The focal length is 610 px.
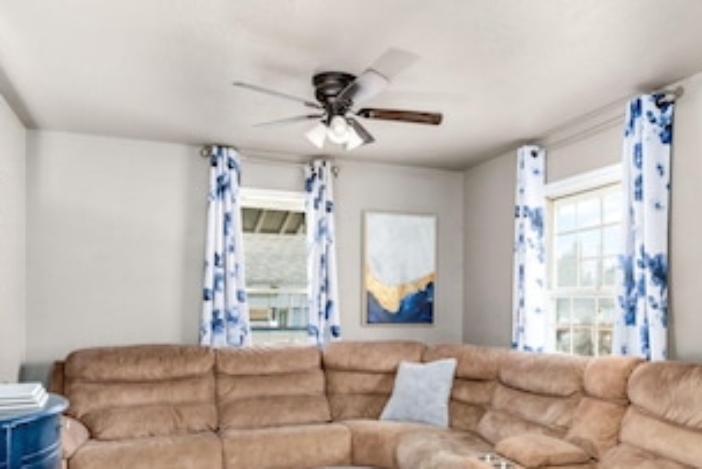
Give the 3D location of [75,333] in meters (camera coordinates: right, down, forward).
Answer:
(-1.98, 0.76, 4.69)

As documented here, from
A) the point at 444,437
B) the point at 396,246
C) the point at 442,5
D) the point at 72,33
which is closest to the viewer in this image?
the point at 442,5

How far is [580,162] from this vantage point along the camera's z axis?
13.9 ft

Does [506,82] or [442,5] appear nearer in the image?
[442,5]

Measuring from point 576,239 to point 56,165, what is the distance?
3805mm

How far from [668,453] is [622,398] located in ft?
1.66

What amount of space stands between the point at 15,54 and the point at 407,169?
121 inches

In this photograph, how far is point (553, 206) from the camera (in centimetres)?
462

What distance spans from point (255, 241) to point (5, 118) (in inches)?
74.7

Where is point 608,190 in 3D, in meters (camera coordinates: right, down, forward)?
(1.78, -0.29, 4.09)

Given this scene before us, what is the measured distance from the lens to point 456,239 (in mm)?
5657

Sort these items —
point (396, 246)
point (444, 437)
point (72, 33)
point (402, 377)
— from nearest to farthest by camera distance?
point (72, 33)
point (444, 437)
point (402, 377)
point (396, 246)

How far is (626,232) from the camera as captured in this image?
3423 millimetres

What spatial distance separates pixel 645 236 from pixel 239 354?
2.91 meters

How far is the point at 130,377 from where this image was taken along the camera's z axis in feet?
14.0

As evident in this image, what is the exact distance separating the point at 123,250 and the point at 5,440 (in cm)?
272

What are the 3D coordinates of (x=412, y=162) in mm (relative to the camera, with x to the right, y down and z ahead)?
(571, -596, 5459)

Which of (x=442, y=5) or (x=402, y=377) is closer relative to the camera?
(x=442, y=5)

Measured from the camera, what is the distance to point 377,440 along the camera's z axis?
3.95 m

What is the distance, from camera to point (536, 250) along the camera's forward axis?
4.39 meters

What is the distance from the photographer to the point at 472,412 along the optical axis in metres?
4.10

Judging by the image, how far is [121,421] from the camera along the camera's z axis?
400cm

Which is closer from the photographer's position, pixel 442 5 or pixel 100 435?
pixel 442 5
